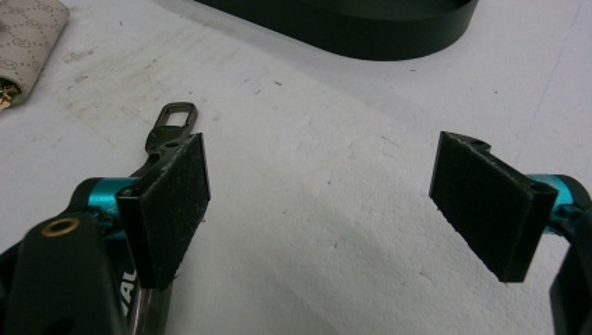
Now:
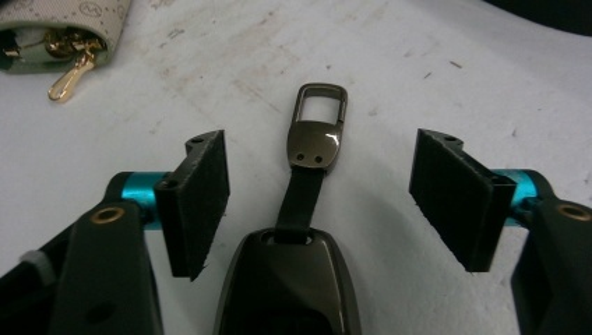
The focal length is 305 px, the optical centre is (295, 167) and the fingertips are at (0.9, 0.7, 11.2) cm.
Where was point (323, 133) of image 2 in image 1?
[173, 133]
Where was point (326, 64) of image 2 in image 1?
[188, 91]
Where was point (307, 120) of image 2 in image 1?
[165, 126]
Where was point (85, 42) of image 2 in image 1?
[4, 88]
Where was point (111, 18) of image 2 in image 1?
[25, 70]
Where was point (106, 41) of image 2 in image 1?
[20, 86]
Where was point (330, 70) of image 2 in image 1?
[191, 95]
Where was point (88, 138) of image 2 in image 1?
[1, 155]
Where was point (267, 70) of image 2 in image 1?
[146, 98]
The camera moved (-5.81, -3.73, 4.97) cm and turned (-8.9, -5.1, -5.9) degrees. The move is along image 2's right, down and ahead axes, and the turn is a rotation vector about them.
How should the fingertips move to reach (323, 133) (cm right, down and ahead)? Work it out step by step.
Same point in image 1: (173, 133)
Lens distortion: small
With the camera's turn undone = (173, 133) rotated by (8.9, 5.1, 5.9) degrees = (207, 74)
Disparity in x = 207 − 323 = -116 px
Pixels from centre = 207 − 295 = -88 px
Depth = (focal length × move right − pixels from centre × move ahead) / disparity = (305 × (-5.81) − (-88) × 4.97) / (-116) = (-1772.05 − (-437.36)) / (-116) = -1334.69 / (-116) = 11.5 cm
Right of the camera = (x − centre x) × depth / focal length = (323 − 295) × 11.5 / 305 = 1.1 cm
Down from the camera = (y − centre y) × depth / focal length = (133 − 167) × 11.5 / 305 = -1.3 cm
From the fingertips = (right, down, depth) − fingertips = (1.1, -1.3, 11.5) − (0.9, 0.7, 11.2) = (0.2, -2.0, 0.3) cm
If I closed now, would that point be between the fingertips? maybe
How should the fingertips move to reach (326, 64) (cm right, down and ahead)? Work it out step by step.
Same point in image 1: (188, 91)
Lens distortion: small
With the camera's turn undone = (188, 91) rotated by (8.9, 5.1, 5.9) degrees = (224, 31)
Disparity in x = 224 − 326 = -102 px
Pixels from centre = 224 − 295 = -71 px
Depth = (focal length × move right − pixels from centre × move ahead) / disparity = (305 × (-5.81) − (-71) × 4.97) / (-102) = (-1772.05 − (-352.87)) / (-102) = -1419.18 / (-102) = 13.9 cm
Right of the camera = (x − centre x) × depth / focal length = (326 − 295) × 13.9 / 305 = 1.4 cm
Down from the camera = (y − centre y) × depth / focal length = (64 − 167) × 13.9 / 305 = -4.7 cm
From the fingertips = (right, down, depth) − fingertips = (1.4, -4.7, 13.9) − (0.9, 0.7, 11.2) = (0.5, -5.4, 2.7) cm
If I closed now, would that point be between the fingertips? no
